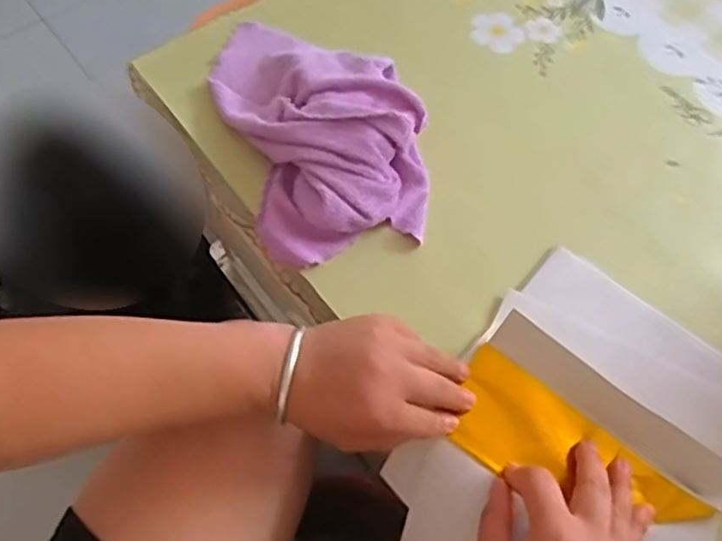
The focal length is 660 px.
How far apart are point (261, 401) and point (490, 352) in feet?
0.566

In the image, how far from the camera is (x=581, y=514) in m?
0.402

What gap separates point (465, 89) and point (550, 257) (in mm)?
198

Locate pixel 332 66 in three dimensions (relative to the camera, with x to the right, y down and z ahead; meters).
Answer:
(-0.026, -0.186, 0.595)

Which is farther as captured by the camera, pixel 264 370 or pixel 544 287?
pixel 544 287

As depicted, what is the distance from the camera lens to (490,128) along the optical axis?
0.619 meters

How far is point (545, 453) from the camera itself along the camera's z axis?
0.467 metres

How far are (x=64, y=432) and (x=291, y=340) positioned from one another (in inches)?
5.68

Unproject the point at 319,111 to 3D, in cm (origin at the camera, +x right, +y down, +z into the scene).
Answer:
(-3.5, -13.2, 54.6)

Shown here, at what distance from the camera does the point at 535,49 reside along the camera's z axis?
665mm

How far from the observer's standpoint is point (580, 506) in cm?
40.6

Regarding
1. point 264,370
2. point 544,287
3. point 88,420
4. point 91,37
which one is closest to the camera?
point 88,420

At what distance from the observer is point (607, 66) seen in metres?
0.658

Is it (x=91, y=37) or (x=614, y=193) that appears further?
(x=91, y=37)

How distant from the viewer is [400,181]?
0.548 metres

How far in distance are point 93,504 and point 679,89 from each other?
632 millimetres

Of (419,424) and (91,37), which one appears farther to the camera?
(91,37)

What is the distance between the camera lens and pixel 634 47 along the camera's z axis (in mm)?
676

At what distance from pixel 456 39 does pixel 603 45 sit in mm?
151

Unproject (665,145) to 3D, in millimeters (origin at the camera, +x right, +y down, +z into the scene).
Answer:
(280, -115, 609)

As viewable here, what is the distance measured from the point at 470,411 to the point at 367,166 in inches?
8.12

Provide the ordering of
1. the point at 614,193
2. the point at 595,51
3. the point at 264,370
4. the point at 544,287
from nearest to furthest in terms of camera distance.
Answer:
the point at 264,370 → the point at 544,287 → the point at 614,193 → the point at 595,51

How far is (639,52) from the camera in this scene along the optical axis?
2.201ft
